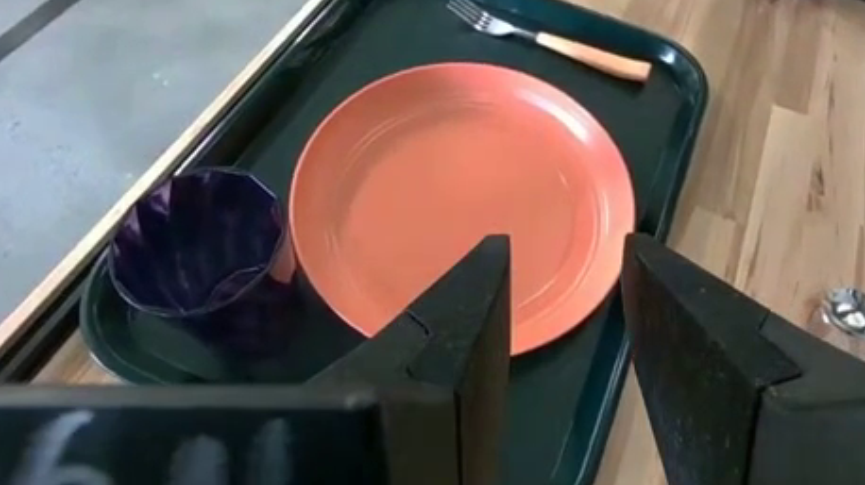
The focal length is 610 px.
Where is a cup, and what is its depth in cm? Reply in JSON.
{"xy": [201, 265], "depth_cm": 39.3}
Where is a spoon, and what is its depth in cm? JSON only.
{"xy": [850, 312], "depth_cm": 44.5}
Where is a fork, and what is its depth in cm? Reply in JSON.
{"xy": [620, 66], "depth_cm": 57.0}
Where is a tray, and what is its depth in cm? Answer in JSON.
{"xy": [386, 29], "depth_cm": 58.8}
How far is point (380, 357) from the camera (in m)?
0.063
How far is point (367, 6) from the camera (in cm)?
60.1
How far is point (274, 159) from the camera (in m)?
0.492
